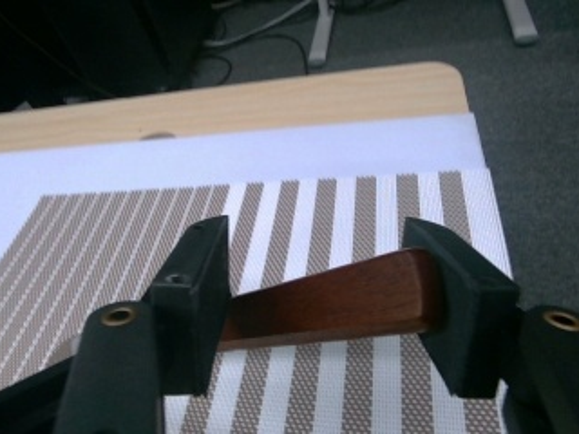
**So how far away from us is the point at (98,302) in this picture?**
20.9 cm.

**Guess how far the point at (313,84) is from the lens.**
33.2 cm.

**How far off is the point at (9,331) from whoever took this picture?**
21.1 cm.

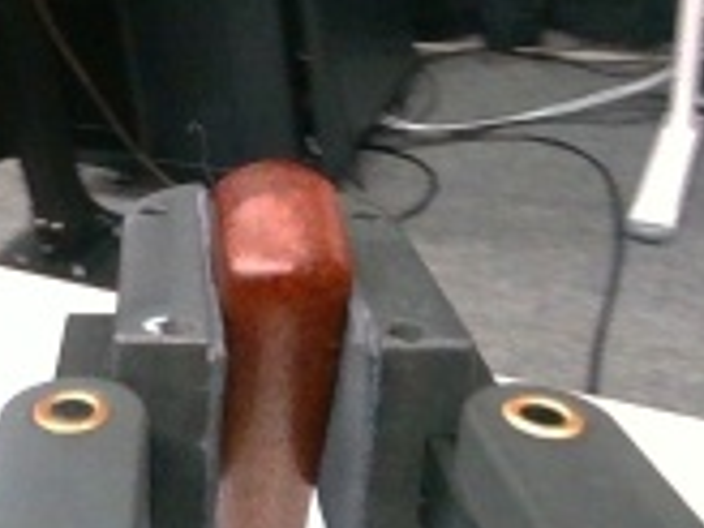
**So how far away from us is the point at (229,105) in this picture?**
160.4 cm.

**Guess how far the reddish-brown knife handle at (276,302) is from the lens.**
8.4 cm.

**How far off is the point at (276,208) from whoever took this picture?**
8.9 cm.

